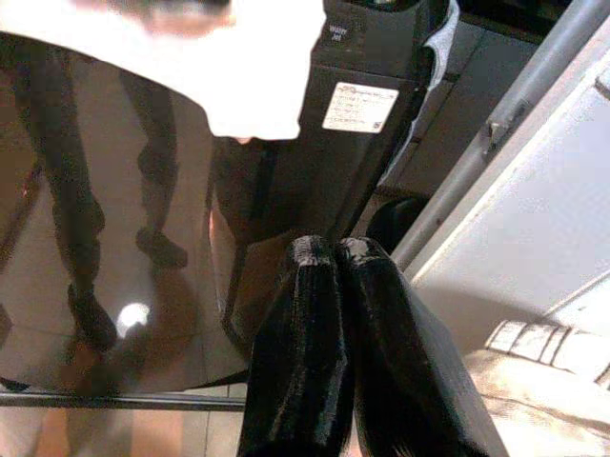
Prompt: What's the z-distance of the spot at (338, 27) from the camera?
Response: around 271 millimeters

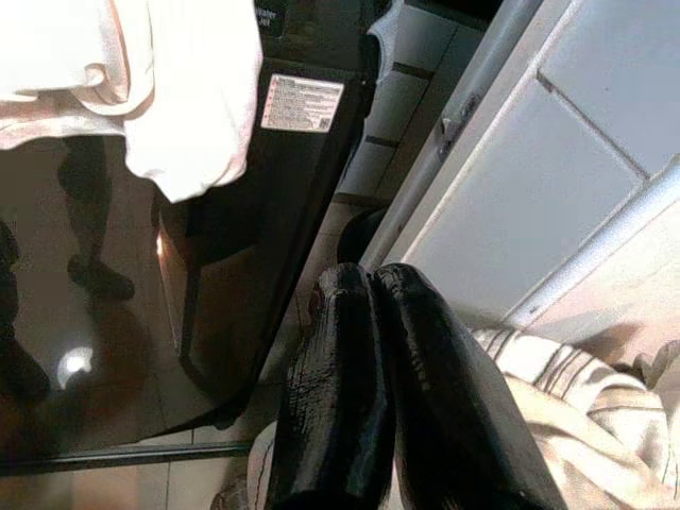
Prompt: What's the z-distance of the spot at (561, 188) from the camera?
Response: around 281 millimeters

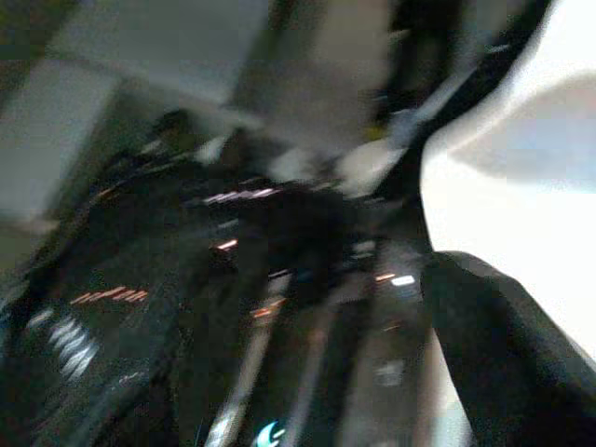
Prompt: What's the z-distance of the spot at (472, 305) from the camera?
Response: around 79 millimeters

